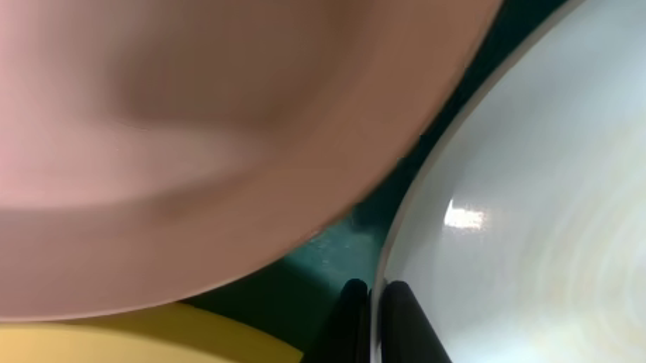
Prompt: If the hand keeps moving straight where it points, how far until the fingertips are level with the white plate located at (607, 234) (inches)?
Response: 0.6 in

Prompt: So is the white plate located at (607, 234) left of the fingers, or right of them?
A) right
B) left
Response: A

